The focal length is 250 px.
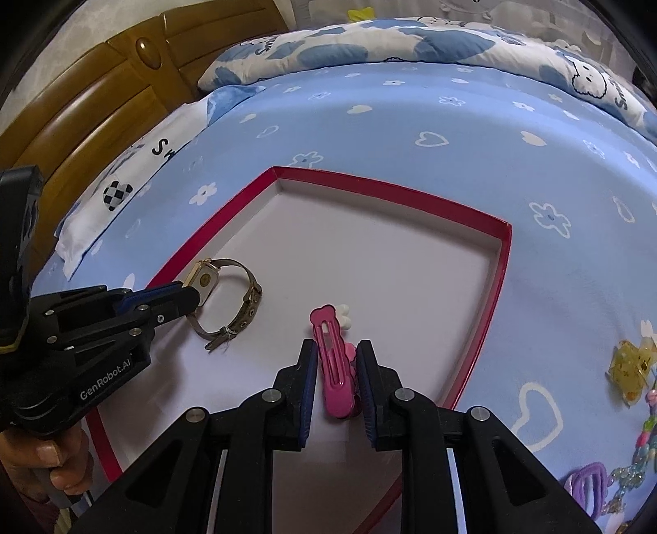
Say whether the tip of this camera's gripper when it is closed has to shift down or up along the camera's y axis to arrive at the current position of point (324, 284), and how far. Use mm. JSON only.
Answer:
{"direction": "up", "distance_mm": 35}

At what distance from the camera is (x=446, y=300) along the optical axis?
0.14 m

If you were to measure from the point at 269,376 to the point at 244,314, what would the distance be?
4.4 centimetres

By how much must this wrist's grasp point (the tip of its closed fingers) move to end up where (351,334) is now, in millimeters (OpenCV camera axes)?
(9, -7, 10)

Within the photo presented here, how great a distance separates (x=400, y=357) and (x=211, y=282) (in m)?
0.14

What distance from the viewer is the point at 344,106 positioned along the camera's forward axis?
32.9 cm

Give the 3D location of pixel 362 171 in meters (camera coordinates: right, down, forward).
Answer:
(0.027, -0.103, 0.220)

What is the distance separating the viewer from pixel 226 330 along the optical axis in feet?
0.49

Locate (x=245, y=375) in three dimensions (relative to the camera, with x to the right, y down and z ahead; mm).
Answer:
(-53, 56, 137)

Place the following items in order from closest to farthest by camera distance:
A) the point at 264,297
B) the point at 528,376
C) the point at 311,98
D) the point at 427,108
1. the point at 528,376
2. the point at 264,297
3. the point at 427,108
4. the point at 311,98

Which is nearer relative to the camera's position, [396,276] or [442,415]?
[442,415]

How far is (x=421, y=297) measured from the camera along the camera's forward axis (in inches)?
5.56

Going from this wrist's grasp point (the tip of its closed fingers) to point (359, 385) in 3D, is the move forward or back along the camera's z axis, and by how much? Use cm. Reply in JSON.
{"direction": "back", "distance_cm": 2.6}

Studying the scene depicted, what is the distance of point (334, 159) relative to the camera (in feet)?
0.80

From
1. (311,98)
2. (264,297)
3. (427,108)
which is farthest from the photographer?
(311,98)

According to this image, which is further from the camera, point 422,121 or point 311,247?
point 422,121

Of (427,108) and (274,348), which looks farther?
(427,108)

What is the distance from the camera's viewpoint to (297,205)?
21.4 centimetres

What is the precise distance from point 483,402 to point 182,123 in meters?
0.73

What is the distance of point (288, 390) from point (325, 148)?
26.3 cm

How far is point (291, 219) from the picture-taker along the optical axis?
8.07 inches

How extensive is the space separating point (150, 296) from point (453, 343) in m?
0.18

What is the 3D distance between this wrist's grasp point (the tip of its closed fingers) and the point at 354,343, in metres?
0.01

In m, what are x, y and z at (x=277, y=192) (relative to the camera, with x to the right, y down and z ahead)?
(-0.055, -0.088, 0.233)

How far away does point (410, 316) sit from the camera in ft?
0.45

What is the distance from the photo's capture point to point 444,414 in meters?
0.07
